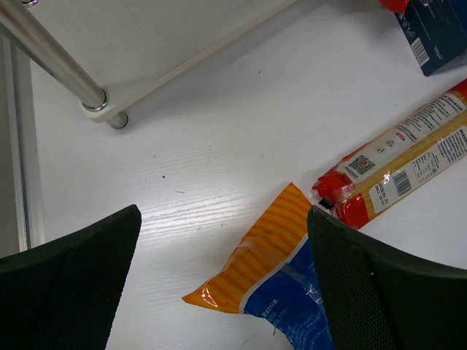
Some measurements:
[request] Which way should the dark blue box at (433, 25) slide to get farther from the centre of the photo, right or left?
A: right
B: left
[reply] A: right
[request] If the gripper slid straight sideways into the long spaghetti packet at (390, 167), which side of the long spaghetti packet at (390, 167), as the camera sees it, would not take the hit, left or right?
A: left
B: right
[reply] B: right
